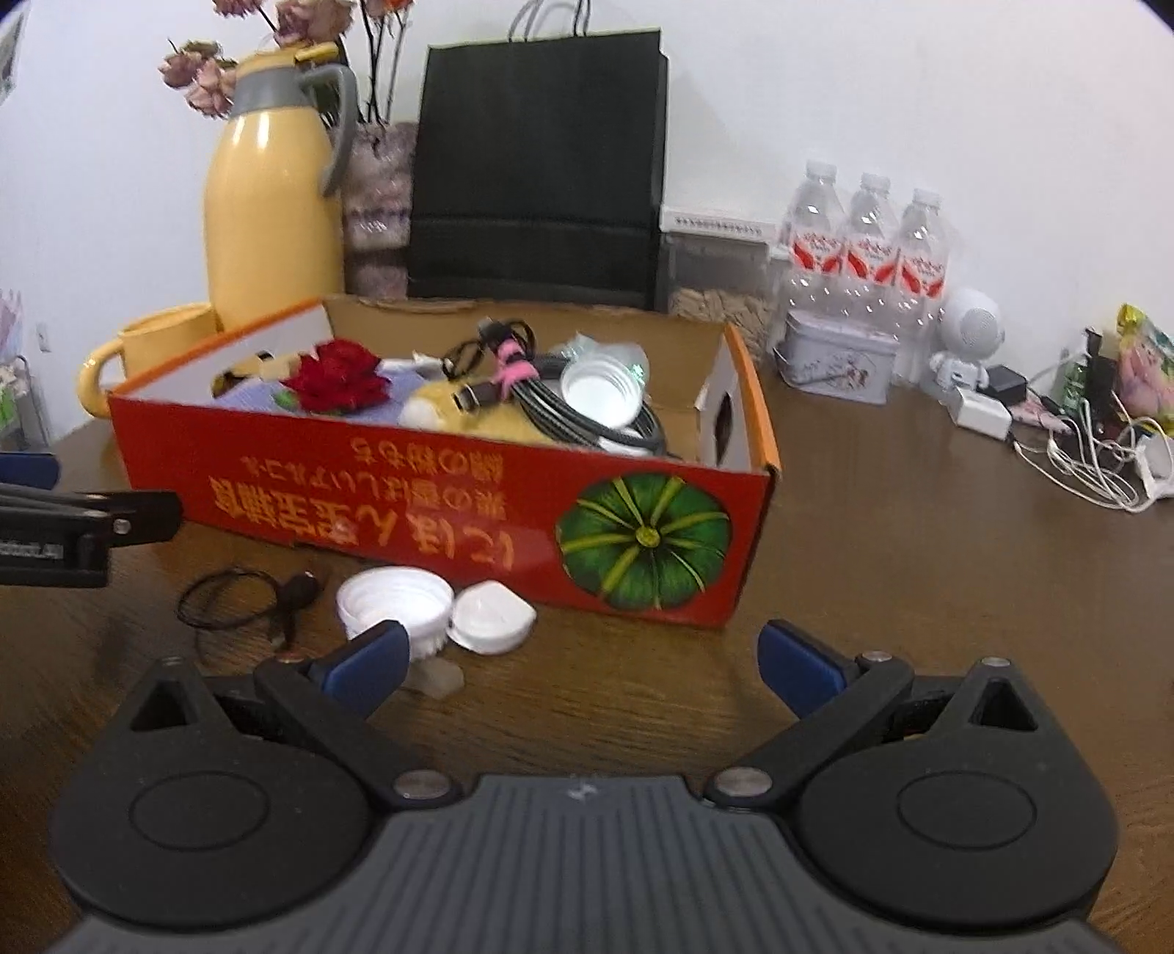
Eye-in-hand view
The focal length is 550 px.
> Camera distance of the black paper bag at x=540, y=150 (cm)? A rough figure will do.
45 cm.
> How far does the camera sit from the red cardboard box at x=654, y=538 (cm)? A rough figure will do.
Estimated at 19 cm.
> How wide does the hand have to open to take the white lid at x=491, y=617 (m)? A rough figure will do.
It's about 0.03 m across.
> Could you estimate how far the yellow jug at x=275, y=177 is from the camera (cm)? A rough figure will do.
Somewhere near 36 cm.
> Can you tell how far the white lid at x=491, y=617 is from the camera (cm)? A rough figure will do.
19 cm or so.
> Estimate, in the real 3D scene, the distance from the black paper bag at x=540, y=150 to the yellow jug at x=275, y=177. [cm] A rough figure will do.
About 25 cm apart.
